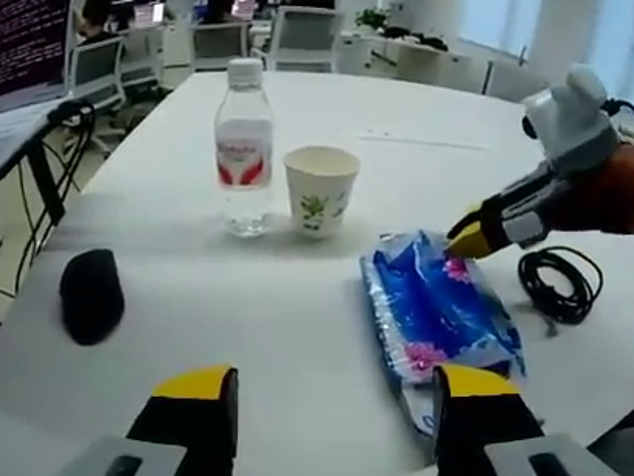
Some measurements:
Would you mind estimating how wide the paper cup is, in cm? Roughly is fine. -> Probably around 6 cm.
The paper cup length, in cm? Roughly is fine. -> It measures roughly 10 cm.
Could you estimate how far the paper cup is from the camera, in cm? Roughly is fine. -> It's about 30 cm away.
